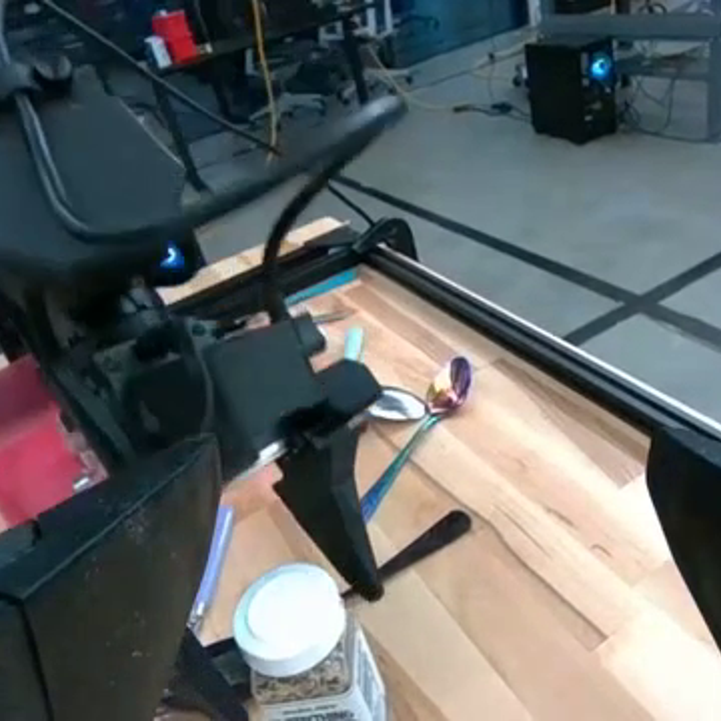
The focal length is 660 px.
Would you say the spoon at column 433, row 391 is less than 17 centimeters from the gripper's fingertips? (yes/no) no
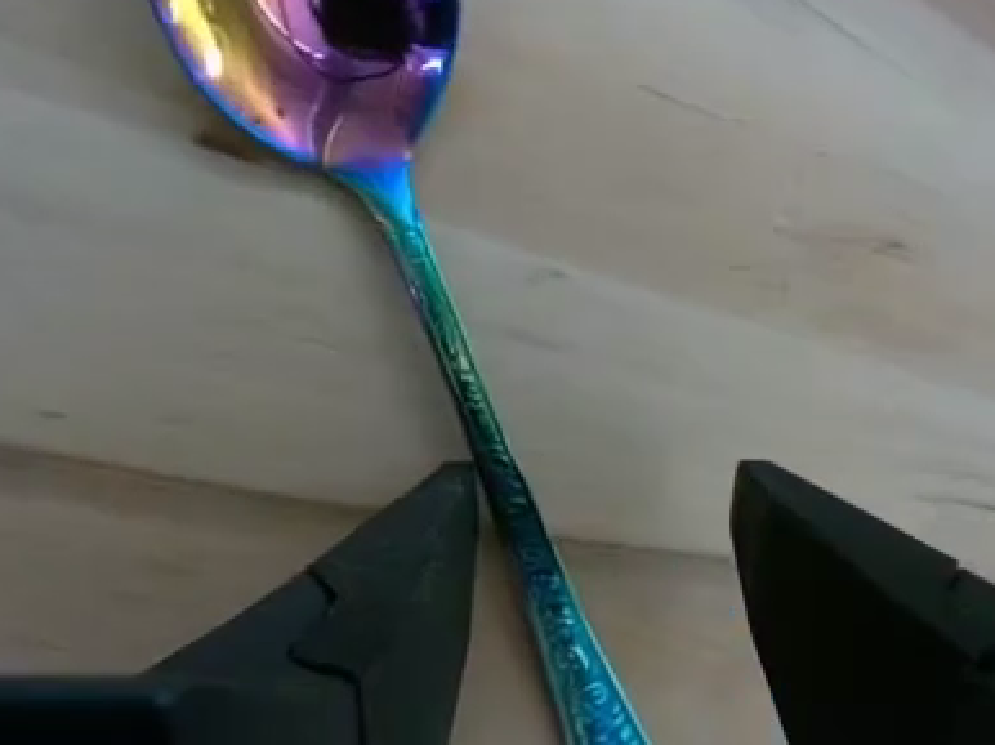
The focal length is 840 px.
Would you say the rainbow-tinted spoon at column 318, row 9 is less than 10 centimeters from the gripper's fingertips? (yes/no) yes
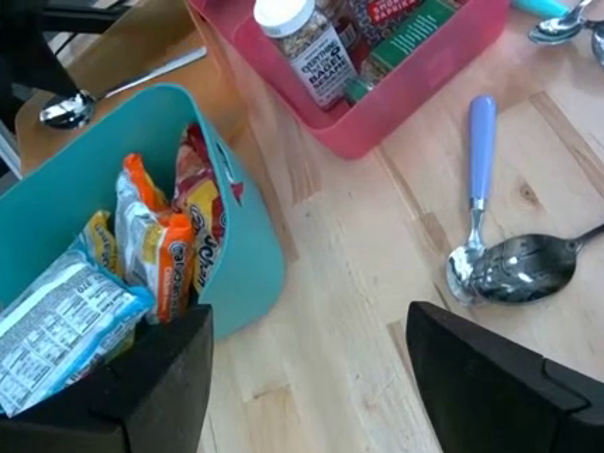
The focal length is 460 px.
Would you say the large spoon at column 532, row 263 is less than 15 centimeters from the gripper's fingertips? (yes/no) no
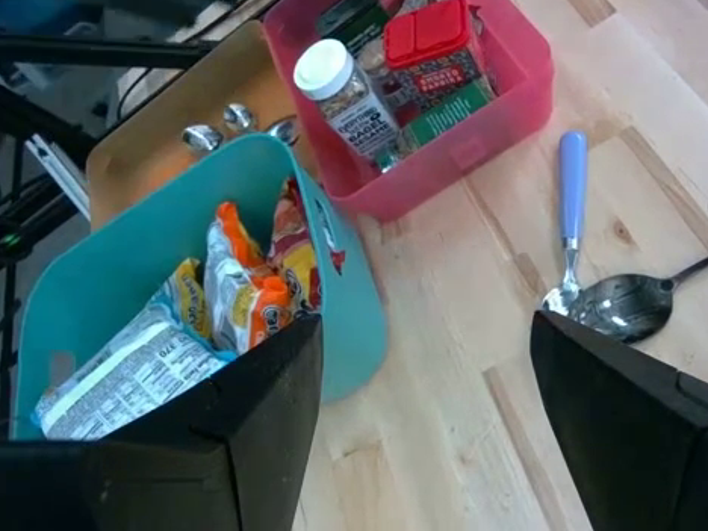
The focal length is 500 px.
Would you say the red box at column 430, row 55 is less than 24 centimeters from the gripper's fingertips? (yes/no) no
